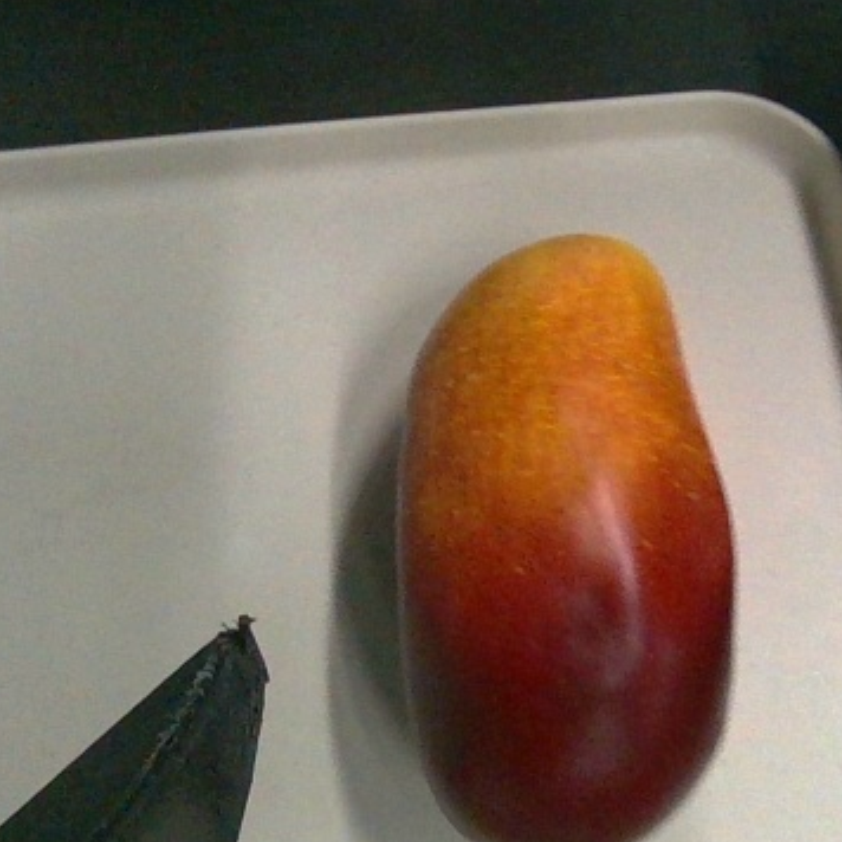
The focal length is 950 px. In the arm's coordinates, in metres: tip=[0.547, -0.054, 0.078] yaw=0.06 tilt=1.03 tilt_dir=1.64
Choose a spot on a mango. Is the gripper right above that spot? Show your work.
Mango: pixel (564, 552)
Where the gripper would land: (629, 745)
Error right in the picture ≈ -0.008 m
Error up in the picture ≈ 0.027 m
Picture right, in the arm's axes = (cos(yaw), sin(yaw)) = (cos(0.06), sin(0.06)) = (0.998, 0.060)
Picture up, in the arm's axes = (-sin(yaw), cos(yaw)) = (-0.060, 0.998)
Move = error right * picture right + error up * picture up = -0.008 * (0.998, 0.060) + 0.027 * (-0.060, 0.998) = (-0.010, 0.026) m
New position = tip + move = (0.547, -0.054) + (-0.010, 0.026) = (0.537, -0.028) m
Distance to move = sqrt((-0.010)^2 + 0.026^2) = 0.028 m
Lined up (within 0.02 m)? 0.028 >= 0.02, so no
